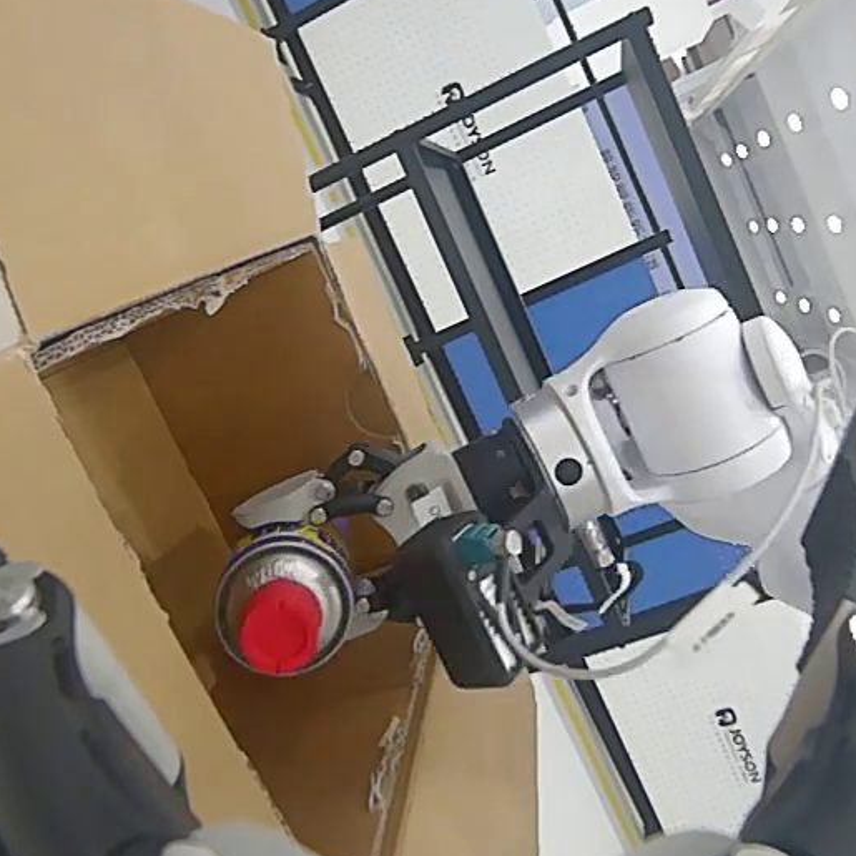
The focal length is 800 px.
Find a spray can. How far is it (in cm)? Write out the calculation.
Position in the image: (283, 614)
Edge pixels: (285, 524), (285, 675)
Span in pixels = 675 - 524 = 151 px
Real span ~ 6.7 cm
Depth = focal length * real span / span in pixels = 800 * 6.7 / 151 = 35.5 cm
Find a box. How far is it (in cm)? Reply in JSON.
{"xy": [201, 351], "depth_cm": 53.3}
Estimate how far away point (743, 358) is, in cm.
38.8
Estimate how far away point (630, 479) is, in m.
0.404
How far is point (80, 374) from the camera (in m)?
0.474
